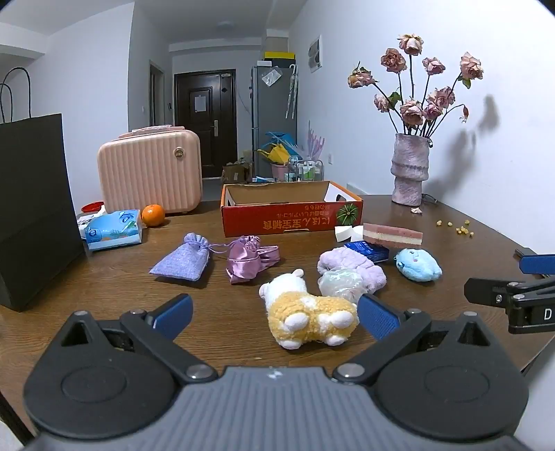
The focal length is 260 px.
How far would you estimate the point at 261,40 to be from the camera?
147.31 inches

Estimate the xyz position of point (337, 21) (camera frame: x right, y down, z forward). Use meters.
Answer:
(0.486, -1.683, 1.520)

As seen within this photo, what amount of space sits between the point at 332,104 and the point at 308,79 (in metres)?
0.80

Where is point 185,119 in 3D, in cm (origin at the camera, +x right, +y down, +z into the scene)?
(-173.2, -215.3, 442.1)

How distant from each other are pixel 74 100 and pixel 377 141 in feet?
10.52

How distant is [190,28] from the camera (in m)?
3.01

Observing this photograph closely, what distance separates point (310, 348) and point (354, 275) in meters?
0.11

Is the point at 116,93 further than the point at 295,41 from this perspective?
No

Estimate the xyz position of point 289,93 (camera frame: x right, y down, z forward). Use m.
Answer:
(0.167, -1.770, 2.980)

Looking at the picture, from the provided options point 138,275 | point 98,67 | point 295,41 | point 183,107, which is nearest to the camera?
point 138,275

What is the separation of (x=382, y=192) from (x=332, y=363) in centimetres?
128.7

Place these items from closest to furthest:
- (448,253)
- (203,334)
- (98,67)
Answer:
(203,334) → (448,253) → (98,67)

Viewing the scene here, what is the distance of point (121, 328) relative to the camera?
8.2 cm

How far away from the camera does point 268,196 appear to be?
78.7cm

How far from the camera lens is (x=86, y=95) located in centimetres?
207.4

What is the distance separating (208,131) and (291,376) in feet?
16.82

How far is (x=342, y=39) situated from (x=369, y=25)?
452 millimetres

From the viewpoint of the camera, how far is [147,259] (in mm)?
478

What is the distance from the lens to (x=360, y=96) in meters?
1.46

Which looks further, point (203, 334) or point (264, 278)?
point (264, 278)

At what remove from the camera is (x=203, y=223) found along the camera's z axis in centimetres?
66.0

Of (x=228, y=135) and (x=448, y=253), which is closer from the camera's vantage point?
(x=448, y=253)

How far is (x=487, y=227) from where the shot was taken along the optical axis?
639 millimetres
